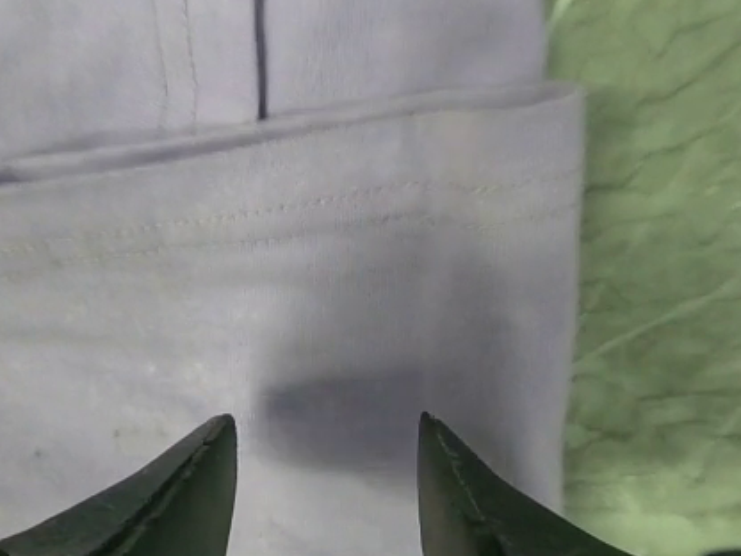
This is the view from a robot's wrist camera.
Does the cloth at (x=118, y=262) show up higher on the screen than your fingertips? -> yes
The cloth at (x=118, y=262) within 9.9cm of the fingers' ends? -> yes
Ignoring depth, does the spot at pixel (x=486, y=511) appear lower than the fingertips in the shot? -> yes
